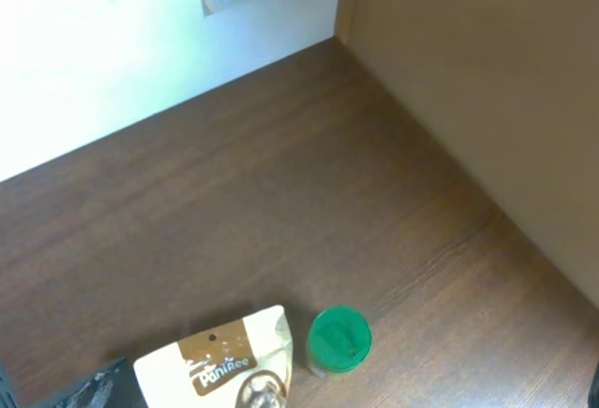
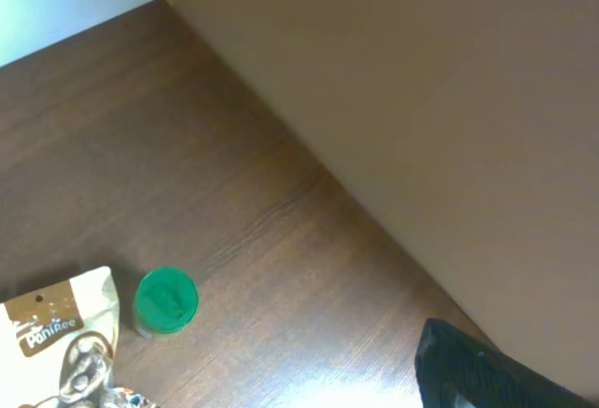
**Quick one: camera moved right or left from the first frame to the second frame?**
Right

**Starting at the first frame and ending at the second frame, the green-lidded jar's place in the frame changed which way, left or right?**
Left

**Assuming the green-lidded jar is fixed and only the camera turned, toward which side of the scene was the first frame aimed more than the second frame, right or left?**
Left

